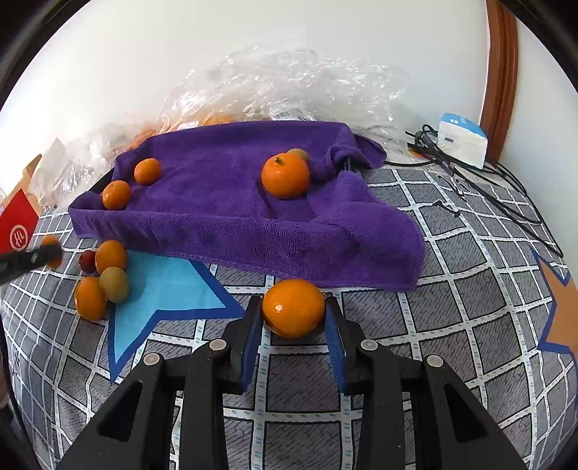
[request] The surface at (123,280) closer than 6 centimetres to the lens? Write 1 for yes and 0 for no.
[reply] 0
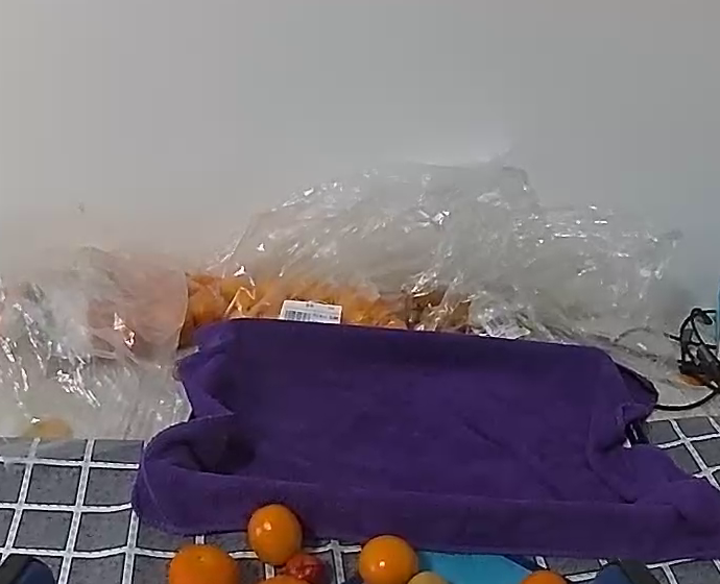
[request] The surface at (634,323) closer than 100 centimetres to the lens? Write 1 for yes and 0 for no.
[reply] 1
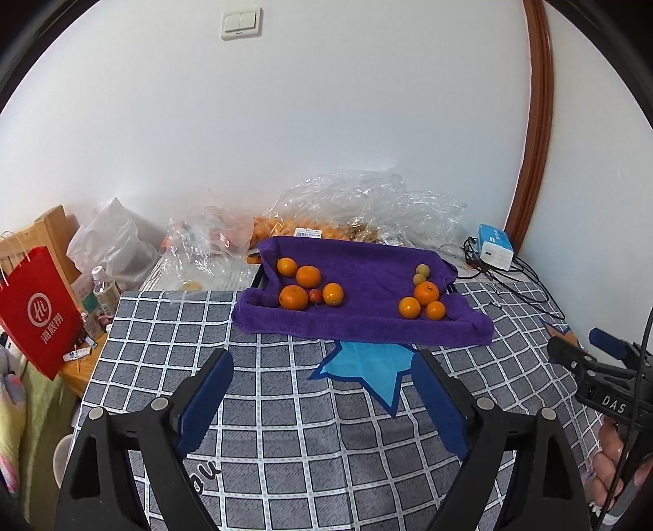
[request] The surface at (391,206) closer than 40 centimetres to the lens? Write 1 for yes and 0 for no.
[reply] 0
